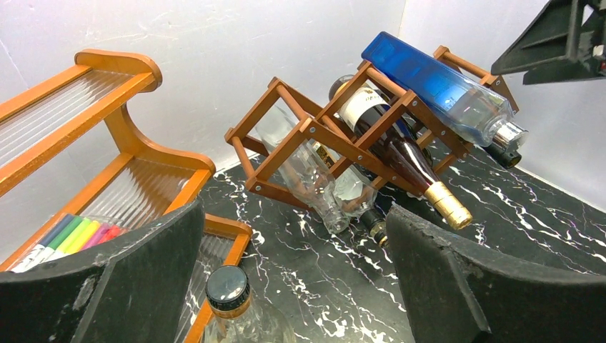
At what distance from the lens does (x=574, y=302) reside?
48 mm

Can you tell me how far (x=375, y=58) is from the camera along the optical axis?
0.536 m

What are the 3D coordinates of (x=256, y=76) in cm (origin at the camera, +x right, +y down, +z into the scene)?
(-8.3, -19.6, 62.0)

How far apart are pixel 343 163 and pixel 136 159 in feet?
0.985

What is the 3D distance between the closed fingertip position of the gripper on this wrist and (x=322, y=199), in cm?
25.1

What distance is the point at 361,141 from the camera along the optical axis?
44.2cm

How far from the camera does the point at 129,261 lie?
88mm

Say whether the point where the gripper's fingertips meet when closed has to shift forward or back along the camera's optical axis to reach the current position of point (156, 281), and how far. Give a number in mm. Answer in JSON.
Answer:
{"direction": "back", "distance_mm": 45}

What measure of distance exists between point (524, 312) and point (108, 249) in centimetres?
10.5

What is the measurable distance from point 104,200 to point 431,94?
0.474 m

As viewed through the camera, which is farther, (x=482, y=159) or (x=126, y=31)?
(x=482, y=159)

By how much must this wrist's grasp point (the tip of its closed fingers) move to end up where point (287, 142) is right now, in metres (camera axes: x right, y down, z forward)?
(-0.010, -0.057, 0.234)

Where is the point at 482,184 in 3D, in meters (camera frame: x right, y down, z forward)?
(0.375, 0.019, 0.620)

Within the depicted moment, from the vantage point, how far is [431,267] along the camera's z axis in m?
0.097

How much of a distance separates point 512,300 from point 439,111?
0.429 m

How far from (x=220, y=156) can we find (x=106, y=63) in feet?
1.092

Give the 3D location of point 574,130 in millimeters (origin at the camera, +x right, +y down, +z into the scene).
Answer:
(536, -85, 591)

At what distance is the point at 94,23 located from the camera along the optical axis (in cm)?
41.9

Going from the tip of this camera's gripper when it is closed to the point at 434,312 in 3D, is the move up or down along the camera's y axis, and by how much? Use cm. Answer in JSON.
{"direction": "down", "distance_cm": 2.5}

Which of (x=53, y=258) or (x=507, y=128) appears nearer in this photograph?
(x=53, y=258)

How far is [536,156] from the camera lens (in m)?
0.664

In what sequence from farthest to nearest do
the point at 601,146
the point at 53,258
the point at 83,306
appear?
the point at 601,146 → the point at 53,258 → the point at 83,306

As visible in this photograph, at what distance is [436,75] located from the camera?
45.7 centimetres

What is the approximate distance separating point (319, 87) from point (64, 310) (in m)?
0.726

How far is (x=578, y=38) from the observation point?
0.912 feet

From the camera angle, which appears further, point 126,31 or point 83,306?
point 126,31

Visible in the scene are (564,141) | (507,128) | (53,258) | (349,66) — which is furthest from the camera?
(349,66)
